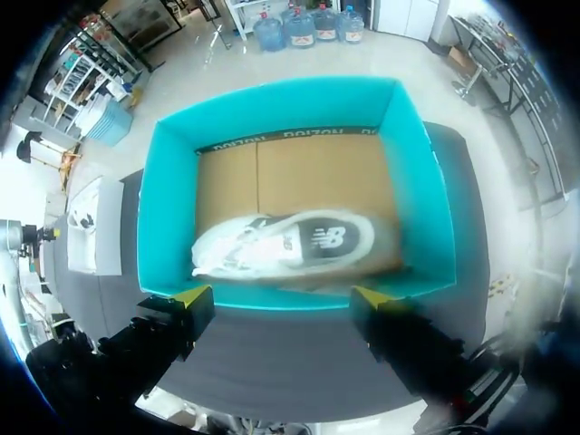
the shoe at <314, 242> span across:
79 mm
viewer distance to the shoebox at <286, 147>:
356 mm
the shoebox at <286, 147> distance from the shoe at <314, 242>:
212 mm
